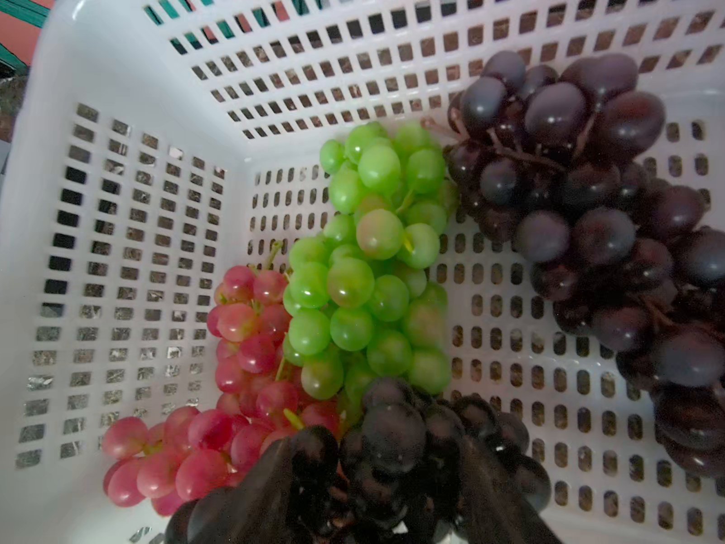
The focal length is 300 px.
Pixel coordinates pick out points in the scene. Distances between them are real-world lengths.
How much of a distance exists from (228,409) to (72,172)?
0.131 meters

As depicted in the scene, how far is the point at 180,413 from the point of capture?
0.512 ft

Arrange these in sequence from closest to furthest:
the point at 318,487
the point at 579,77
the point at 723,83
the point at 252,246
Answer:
1. the point at 318,487
2. the point at 579,77
3. the point at 723,83
4. the point at 252,246

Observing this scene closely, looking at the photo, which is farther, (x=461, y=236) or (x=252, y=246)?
(x=252, y=246)

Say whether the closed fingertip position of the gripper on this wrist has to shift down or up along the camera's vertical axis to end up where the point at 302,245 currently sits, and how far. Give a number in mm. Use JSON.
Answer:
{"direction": "up", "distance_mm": 64}

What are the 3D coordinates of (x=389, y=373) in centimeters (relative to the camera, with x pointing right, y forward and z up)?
(1.1, 12.2, -3.8)

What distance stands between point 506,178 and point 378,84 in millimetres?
87

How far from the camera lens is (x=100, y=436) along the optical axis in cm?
15.7

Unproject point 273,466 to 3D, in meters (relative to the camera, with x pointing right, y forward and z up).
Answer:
(-0.023, 0.079, -0.047)

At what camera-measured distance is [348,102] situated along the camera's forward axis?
0.176 m

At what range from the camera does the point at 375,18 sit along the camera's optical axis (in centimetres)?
14.0

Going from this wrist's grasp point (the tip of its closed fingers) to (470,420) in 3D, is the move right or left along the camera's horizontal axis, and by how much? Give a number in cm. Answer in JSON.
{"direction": "right", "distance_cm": 3.7}

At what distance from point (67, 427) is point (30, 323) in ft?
0.160

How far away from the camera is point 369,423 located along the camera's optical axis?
0.282 feet

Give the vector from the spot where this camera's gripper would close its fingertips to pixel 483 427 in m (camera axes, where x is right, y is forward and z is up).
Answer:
(0.041, 0.015, 0.000)

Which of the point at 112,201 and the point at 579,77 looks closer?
the point at 579,77

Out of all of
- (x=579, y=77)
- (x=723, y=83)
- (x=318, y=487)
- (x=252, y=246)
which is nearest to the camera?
(x=318, y=487)

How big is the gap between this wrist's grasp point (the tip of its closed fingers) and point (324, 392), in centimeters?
3.9

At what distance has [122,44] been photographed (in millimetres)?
160

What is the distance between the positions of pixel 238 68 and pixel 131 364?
0.532 ft

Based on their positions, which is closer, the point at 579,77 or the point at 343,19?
the point at 579,77

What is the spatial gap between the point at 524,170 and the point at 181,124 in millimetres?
190

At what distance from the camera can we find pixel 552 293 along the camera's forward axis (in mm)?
119

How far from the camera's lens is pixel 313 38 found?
0.487 ft

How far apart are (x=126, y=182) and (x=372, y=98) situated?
14.0 cm

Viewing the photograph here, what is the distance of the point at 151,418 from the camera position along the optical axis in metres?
0.175

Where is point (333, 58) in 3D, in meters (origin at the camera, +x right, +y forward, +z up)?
(-0.014, 0.156, 0.099)
